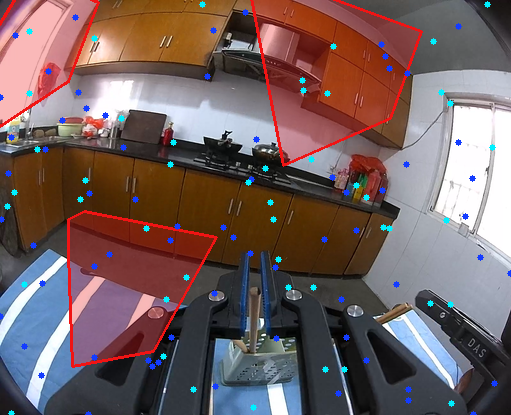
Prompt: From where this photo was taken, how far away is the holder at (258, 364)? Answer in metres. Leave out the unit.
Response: 0.2

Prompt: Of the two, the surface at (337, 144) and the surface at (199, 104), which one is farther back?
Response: surface at (337, 144)

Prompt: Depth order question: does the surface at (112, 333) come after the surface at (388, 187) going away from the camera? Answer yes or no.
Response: No

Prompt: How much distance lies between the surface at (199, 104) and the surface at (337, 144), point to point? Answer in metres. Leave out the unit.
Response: 1.4

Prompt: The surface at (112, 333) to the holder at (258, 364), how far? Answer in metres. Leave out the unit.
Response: 0.3

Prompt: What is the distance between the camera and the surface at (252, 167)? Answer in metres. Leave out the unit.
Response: 1.5

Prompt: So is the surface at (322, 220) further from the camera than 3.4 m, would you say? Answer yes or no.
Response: No

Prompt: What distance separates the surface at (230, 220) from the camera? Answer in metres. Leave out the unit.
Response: 1.4

